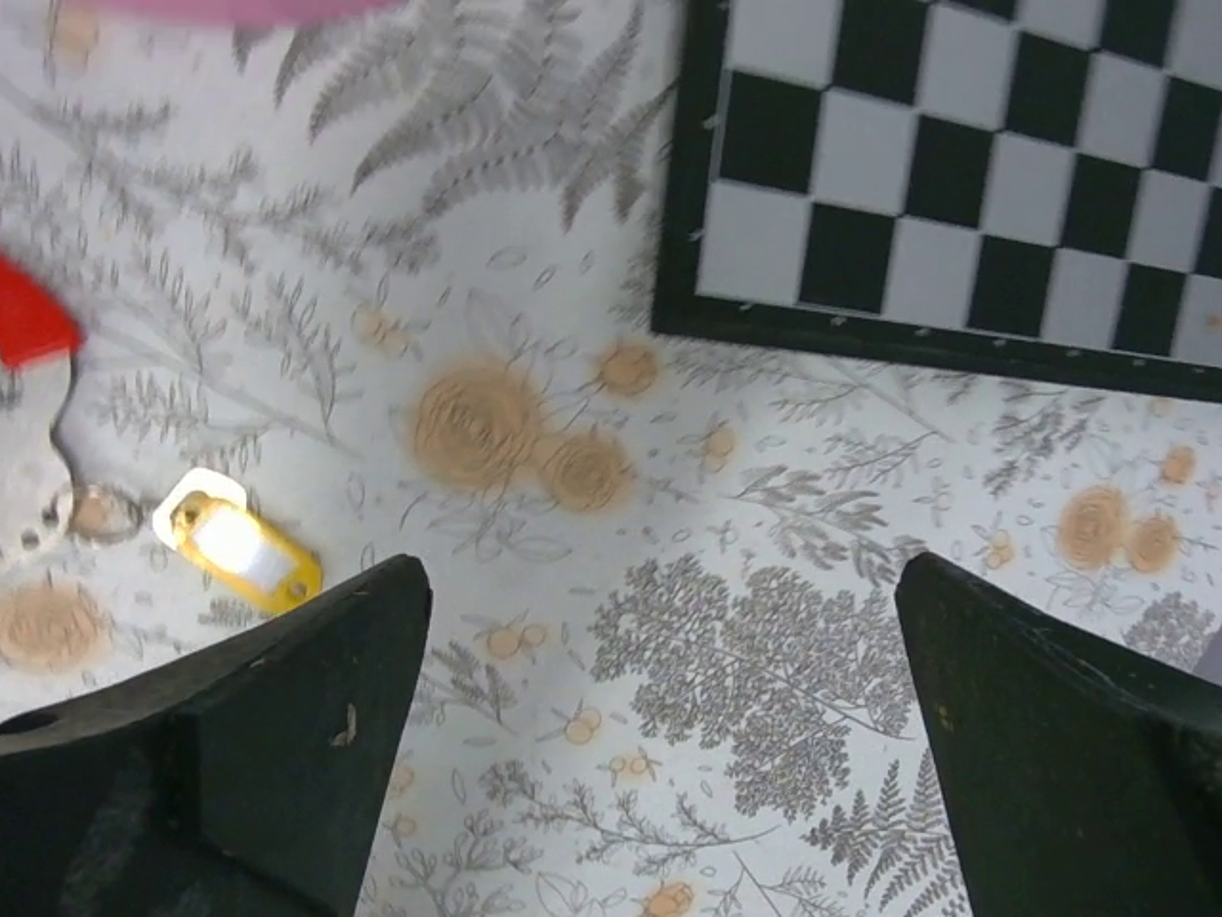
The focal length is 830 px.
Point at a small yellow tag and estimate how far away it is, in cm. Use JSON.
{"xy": [256, 562], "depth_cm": 26.2}
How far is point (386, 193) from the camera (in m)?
0.25
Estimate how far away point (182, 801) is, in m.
0.07
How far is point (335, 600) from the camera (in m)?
0.12
